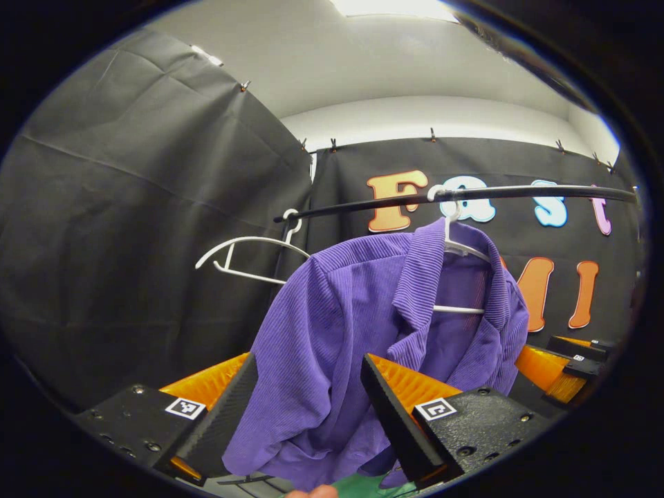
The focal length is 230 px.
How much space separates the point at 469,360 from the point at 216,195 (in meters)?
0.716

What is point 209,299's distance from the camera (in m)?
0.530

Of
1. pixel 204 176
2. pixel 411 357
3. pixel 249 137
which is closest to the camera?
pixel 411 357

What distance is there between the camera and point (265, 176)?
78.1 centimetres

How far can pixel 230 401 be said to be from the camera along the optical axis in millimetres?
75

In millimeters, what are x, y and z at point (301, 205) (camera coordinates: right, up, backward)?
(-139, 235, -1013)

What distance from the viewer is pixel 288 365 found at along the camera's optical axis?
0.689ft

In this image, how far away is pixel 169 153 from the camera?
0.404m

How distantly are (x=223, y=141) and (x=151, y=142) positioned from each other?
0.270 metres

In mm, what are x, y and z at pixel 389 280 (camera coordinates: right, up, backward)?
(62, -38, -229)

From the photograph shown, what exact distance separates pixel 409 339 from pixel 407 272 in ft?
0.252

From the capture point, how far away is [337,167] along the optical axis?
3.454 ft

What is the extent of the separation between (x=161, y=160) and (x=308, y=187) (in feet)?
2.480

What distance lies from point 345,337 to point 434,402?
157mm

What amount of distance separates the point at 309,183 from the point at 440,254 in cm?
98.3

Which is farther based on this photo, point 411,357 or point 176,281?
point 176,281

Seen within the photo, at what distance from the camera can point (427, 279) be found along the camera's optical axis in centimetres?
21.1

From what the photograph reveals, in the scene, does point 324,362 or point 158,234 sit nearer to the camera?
point 324,362

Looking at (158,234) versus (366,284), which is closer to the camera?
(366,284)

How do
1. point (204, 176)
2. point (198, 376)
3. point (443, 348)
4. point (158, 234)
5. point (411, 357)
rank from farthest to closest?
point (204, 176) > point (158, 234) > point (443, 348) > point (411, 357) > point (198, 376)

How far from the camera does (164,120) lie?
1.189 feet

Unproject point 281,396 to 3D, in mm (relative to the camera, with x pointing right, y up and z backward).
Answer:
(-55, -196, -199)

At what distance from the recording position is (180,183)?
451 millimetres
